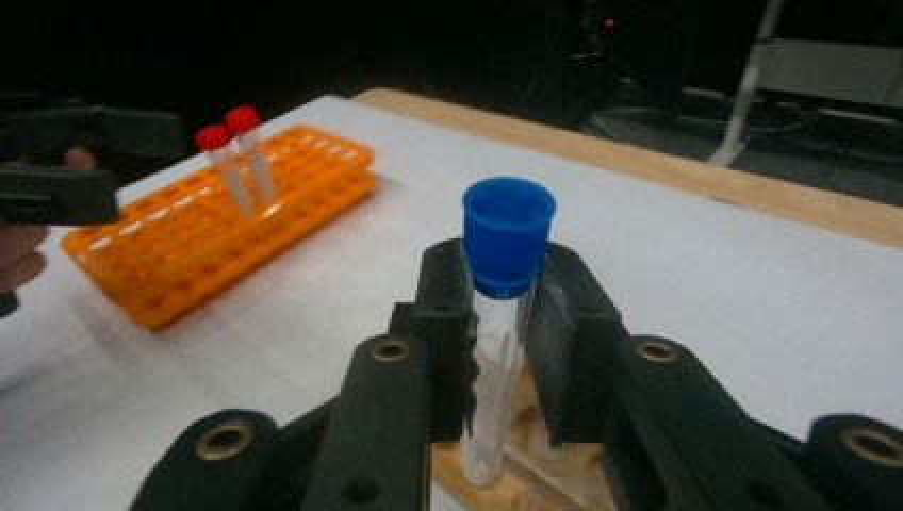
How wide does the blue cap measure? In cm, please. 1.3 centimetres
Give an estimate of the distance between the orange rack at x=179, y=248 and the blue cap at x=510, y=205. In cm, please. 34.9 centimetres
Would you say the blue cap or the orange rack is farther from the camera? the orange rack
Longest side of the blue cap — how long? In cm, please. 2.0 centimetres
